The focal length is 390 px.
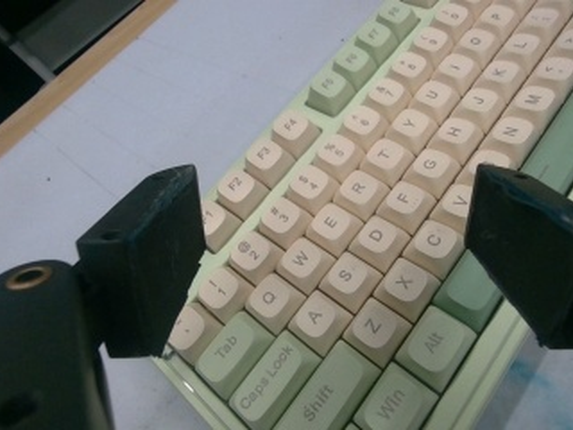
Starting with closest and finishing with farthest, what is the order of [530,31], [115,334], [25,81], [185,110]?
[115,334]
[530,31]
[185,110]
[25,81]

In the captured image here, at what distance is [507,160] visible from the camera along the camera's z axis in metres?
0.14

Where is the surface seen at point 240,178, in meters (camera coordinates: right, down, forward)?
(-0.020, -0.016, 0.174)

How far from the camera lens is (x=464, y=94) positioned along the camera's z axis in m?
0.17

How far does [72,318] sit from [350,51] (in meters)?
0.17

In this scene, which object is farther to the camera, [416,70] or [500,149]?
[416,70]

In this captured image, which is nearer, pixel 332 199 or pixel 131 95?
pixel 332 199

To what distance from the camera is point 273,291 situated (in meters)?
0.15

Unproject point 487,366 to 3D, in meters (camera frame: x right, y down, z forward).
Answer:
(0.064, 0.048, 0.119)

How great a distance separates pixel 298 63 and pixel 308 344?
19.7cm

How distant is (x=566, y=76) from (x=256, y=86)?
18.1cm

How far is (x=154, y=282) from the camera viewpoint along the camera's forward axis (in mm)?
82

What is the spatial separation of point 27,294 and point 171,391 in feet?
0.41

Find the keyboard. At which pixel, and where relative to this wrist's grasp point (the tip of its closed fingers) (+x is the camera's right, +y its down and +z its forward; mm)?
[384, 171], offset (28, -14, 52)

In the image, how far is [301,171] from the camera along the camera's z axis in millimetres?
167

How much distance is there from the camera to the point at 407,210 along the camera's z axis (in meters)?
0.15

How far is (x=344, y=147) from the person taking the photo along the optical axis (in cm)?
16.7

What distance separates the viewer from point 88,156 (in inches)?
11.54
